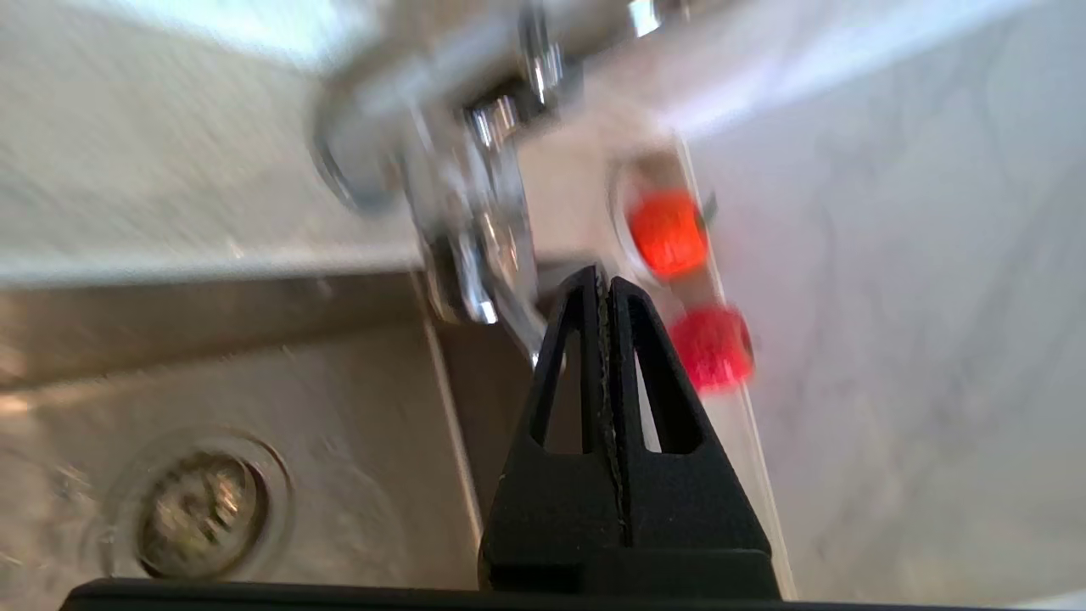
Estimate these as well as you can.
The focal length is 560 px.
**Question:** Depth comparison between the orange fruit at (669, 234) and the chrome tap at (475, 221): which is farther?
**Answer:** Farther: the orange fruit

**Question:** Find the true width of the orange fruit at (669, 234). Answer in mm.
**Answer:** Around 60 millimeters across.

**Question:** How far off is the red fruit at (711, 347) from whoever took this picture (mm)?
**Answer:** Maybe 470 millimeters.

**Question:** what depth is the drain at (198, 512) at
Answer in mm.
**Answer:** About 371 millimeters from the camera.

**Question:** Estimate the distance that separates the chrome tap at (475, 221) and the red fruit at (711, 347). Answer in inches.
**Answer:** About 12.1 inches.

